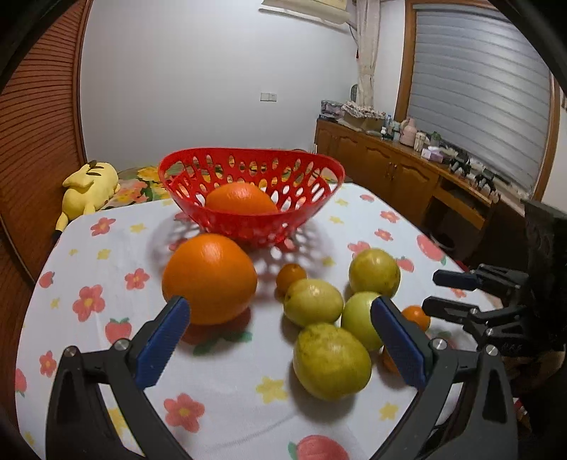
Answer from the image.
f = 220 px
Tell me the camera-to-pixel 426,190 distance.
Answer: 119.5 cm
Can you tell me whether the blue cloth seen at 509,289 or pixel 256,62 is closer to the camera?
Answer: I can't tell, because I don't see any blue cloth.
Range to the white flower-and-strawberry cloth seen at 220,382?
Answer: 14.7 cm
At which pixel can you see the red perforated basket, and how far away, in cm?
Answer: 315,166, 34.0 cm
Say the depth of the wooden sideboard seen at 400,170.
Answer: 137.0 cm
